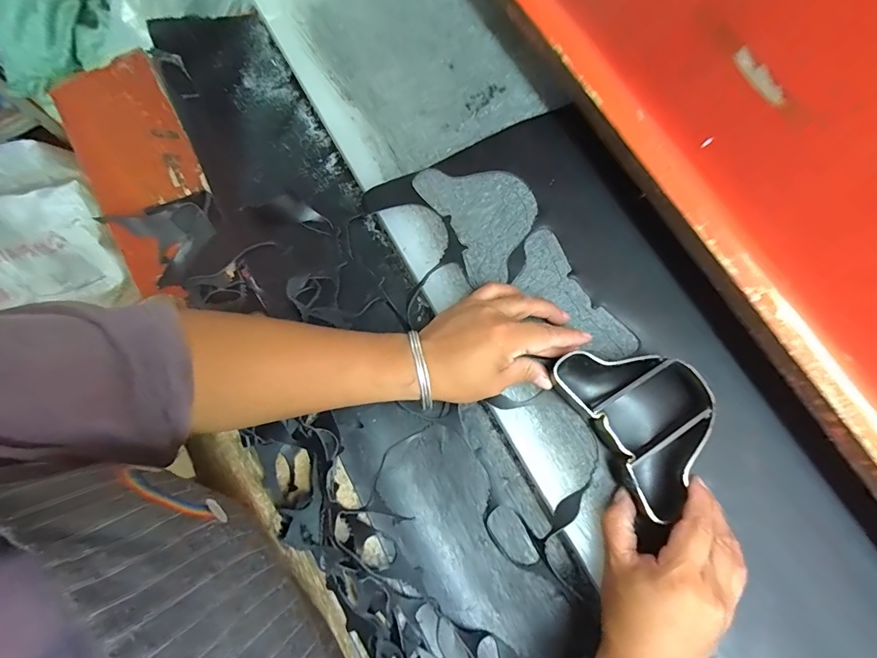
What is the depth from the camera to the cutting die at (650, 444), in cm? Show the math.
Edges: (562, 356), (676, 521)
Actual size parallel to the image plane ≈ 16.2 cm
Size in the image = √((676 - 562)² + (521 - 356)²) = 201 px
Focal length ≈ 440 px
Distance from the camera = focal length × actual size / size in the image = 440 × 16.2 / 201 = 35.5 cm
